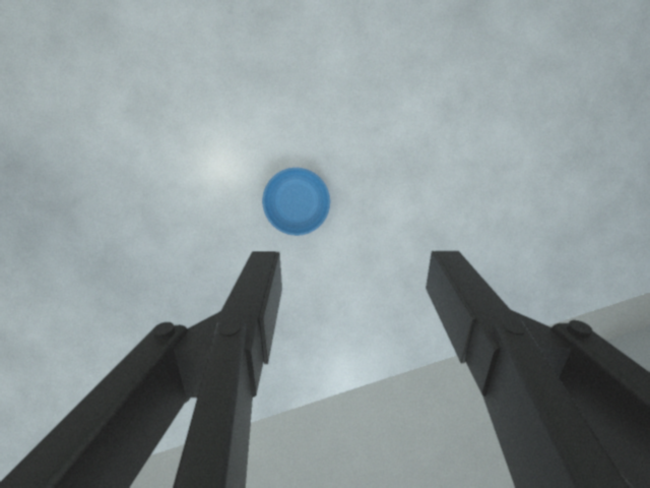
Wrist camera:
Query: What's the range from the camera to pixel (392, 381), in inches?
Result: 57.9 in.
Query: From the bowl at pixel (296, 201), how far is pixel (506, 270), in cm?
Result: 29.4 cm.
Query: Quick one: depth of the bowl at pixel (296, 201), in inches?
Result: 16.6 in.
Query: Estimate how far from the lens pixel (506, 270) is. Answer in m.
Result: 0.458 m.
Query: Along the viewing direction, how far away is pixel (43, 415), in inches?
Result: 18.3 in.
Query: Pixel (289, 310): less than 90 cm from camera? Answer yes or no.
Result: Yes.
